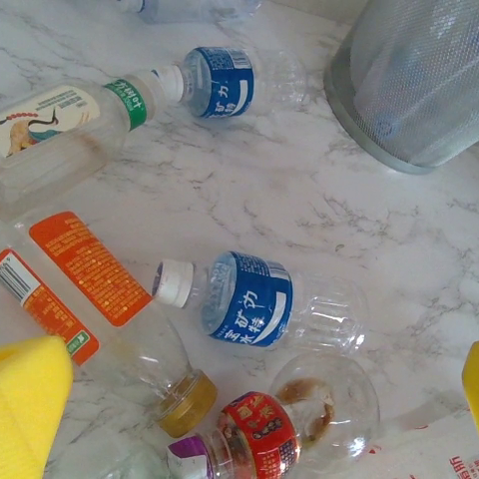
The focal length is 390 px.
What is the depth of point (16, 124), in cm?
24.3
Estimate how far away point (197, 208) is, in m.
0.347
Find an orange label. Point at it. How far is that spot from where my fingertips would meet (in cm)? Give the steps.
Where the fingertips would meet: at (267, 359), depth ≈ 9.5 cm
Orange label: at (63, 237), depth ≈ 22.3 cm
Forward = object depth − fingertip depth = 22.3 − 9.5 = 12.8 cm
Right of the fingertips ≈ -11.5 cm
Down from the fingertips ≈ -3.0 cm
Distance = √(forward² + right² + down²) = √(12.8² + (-11.5)² + (-3.0)²) = 17.5 cm
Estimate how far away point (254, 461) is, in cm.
22.6
